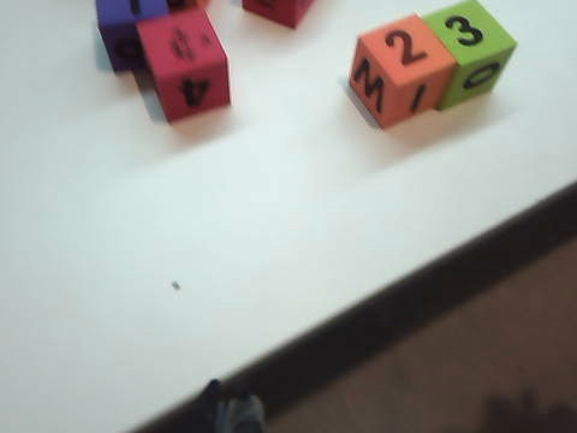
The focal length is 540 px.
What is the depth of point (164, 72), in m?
0.364
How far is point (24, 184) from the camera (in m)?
0.376
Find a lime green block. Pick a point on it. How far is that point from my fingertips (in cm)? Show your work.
Where the fingertips would meet: at (226, 403), depth ≈ 9.5 cm
Lime green block: at (481, 47), depth ≈ 38.3 cm
Forward = object depth − fingertip depth = 38.3 − 9.5 = 28.8 cm
Right of the fingertips ≈ 15.0 cm
Down from the fingertips ≈ -13.4 cm
Distance = √(forward² + right² + down²) = √(28.8² + 15.0² + (-13.4)²) = 35.1 cm
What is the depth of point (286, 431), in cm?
100.1
